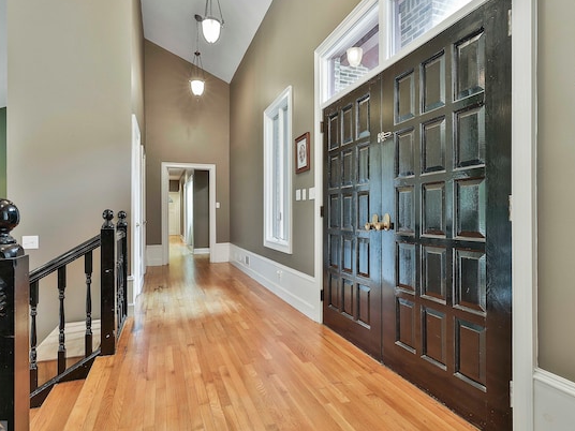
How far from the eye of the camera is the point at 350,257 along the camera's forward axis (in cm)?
258

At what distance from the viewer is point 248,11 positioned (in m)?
4.78

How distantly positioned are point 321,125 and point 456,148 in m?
1.53

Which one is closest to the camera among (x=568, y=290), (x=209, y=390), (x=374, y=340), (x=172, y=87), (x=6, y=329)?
(x=6, y=329)

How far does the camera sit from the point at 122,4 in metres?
3.29

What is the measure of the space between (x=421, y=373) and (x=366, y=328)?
1.73ft

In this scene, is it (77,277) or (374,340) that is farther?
(77,277)

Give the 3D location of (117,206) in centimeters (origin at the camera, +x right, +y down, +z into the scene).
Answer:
(-169, -9, 323)

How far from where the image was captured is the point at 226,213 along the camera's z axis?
700cm

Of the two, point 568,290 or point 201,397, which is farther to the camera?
point 201,397

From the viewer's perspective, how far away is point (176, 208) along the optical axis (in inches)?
610

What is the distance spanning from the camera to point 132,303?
331 cm

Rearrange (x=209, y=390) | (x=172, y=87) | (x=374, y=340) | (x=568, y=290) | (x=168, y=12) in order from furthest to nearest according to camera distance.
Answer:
(x=172, y=87), (x=168, y=12), (x=374, y=340), (x=209, y=390), (x=568, y=290)

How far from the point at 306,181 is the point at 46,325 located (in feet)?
9.32

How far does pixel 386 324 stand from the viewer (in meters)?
2.15

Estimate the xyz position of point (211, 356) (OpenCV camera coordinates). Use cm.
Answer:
(-54, 100, 232)

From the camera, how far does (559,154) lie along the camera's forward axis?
4.13ft

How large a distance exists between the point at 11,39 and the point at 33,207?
158 centimetres

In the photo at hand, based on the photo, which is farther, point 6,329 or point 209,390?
point 209,390

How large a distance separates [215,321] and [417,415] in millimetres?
1968

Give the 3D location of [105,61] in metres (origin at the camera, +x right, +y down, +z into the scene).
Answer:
(-1.81, -1.53, 3.22)

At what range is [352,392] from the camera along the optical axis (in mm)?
1850

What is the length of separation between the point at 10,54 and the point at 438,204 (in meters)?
3.88
